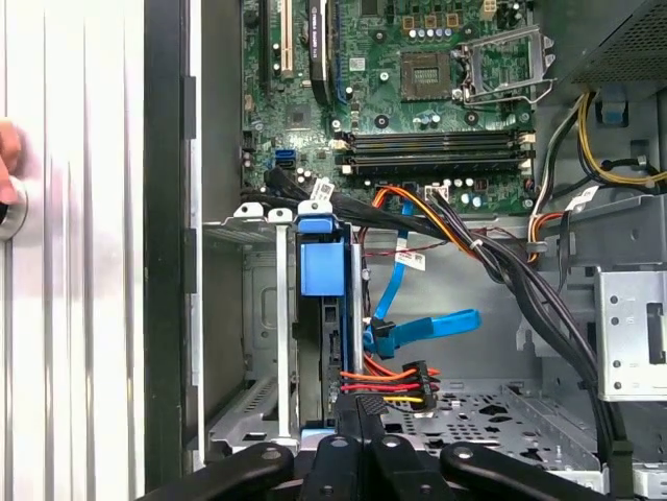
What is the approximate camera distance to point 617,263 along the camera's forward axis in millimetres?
233

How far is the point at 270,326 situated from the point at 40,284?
0.734 ft

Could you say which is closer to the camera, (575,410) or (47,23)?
(575,410)

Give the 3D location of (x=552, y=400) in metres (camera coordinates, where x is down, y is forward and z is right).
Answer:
(0.112, 0.317, 0.172)

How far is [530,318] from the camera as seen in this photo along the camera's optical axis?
237mm

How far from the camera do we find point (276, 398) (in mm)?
282

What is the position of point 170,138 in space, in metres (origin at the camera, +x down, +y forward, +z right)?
(-0.056, 0.198, -0.077)

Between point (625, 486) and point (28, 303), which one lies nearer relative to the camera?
point (625, 486)

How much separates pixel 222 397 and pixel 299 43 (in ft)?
0.961

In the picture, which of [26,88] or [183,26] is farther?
[26,88]

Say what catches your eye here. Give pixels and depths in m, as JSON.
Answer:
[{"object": "bench", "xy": [73, 314], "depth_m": 0.382}]

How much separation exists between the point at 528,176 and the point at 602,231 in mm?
105

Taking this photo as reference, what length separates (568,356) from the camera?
227 mm

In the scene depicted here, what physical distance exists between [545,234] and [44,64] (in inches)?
18.77

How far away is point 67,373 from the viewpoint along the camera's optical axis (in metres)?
0.380

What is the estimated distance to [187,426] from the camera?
0.197 meters

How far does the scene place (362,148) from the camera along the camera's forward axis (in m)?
0.341

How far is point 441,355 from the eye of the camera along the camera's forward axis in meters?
0.356
